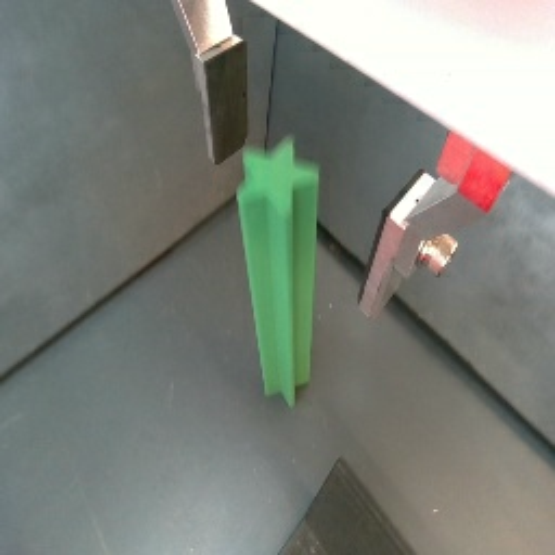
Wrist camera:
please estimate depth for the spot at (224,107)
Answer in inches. It's 4.6 in away.
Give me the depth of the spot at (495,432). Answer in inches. 9.6 in from the camera.
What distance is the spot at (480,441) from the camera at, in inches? 9.5 in or so.
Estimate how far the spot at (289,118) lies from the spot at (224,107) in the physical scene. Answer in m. Roughly 0.248 m in a straight line.
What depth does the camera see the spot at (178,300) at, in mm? Somewhere near 300 mm.
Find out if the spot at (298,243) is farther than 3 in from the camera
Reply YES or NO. YES.
